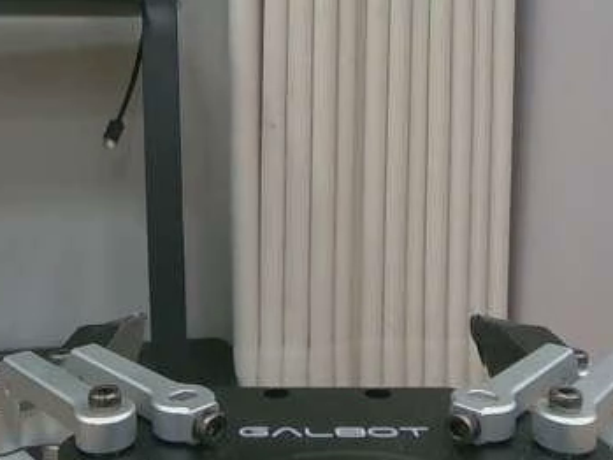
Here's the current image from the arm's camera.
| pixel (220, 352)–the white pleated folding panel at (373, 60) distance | 18in. |
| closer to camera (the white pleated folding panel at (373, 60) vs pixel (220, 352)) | The white pleated folding panel at (373, 60). |
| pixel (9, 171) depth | 38in. |
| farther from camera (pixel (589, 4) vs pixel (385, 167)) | Pixel (385, 167). |
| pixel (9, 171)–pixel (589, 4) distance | 31in. |
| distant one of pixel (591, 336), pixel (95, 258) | Pixel (95, 258). |
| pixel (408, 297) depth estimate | 37in. |
